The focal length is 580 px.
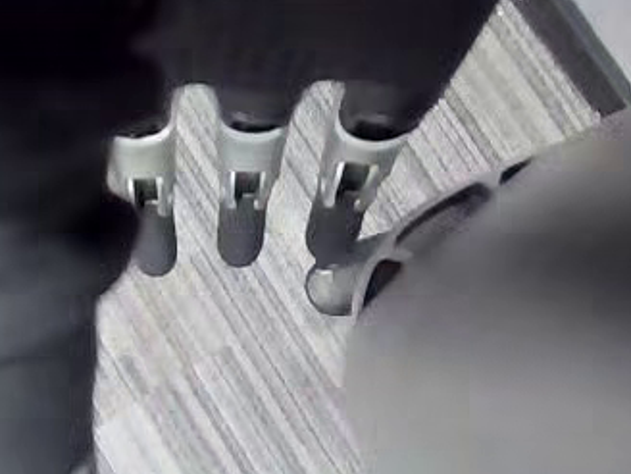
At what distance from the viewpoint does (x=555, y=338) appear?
3.72 inches

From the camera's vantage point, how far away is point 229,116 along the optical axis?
0.117m

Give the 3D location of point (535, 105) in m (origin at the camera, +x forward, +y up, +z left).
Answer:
(0.665, 0.126, -0.212)

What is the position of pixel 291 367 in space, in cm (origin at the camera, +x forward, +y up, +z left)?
(64.9, -14.4, 2.7)

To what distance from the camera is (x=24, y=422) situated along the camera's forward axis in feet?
0.180

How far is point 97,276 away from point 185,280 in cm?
64.0

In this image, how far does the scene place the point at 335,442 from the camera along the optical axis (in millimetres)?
629

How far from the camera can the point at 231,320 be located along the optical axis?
666 mm

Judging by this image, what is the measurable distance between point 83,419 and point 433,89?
0.072 meters

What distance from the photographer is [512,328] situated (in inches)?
3.90

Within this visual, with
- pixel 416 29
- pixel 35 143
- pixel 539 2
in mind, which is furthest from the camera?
pixel 539 2

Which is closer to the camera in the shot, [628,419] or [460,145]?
[628,419]

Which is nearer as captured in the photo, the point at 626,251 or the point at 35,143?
the point at 35,143

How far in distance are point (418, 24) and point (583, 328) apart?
0.160ft

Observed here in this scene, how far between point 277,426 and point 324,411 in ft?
0.182

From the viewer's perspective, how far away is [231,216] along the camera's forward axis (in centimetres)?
16.6

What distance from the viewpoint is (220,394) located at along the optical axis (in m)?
0.653

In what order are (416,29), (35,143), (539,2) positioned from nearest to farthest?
(35,143)
(416,29)
(539,2)

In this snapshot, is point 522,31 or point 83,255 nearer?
point 83,255

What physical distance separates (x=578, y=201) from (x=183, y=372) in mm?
614

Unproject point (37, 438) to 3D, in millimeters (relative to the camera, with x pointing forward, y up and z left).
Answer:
(57, -21, 30)

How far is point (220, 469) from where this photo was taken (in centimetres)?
63.7

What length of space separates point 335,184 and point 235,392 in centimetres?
54.9
